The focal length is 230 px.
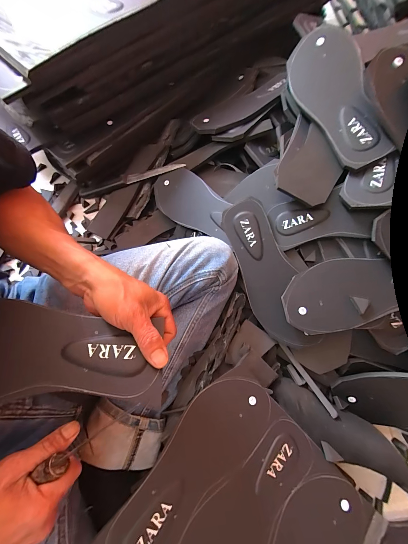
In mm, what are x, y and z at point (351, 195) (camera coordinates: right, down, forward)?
(213, -111, 335)

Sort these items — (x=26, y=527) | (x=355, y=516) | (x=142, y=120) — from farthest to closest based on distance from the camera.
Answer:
(x=142, y=120) > (x=355, y=516) > (x=26, y=527)

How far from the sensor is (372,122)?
0.328 m

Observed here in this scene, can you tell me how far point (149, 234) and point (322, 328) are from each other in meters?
0.368

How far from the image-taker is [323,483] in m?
0.314

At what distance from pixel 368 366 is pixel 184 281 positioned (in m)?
0.319

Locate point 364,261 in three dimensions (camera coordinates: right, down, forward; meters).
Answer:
(0.234, -0.016, 0.338)

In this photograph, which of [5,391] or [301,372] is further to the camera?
[301,372]

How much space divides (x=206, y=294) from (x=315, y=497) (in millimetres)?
304

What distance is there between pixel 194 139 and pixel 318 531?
0.666 metres

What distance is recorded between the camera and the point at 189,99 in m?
0.549

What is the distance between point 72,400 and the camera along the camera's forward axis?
31.5 cm

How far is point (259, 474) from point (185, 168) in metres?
0.527

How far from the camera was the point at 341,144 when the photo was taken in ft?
1.142

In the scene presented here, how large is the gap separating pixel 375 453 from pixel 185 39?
777 millimetres

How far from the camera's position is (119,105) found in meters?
0.478

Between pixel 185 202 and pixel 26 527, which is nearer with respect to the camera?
pixel 26 527

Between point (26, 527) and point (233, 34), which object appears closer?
point (26, 527)

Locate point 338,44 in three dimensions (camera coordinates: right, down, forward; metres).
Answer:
(0.205, -0.346, 0.353)

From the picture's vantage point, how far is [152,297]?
9.87 inches

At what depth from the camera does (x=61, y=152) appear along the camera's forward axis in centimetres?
46.5

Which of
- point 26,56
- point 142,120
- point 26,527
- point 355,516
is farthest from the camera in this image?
point 142,120

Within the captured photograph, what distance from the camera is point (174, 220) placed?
480mm
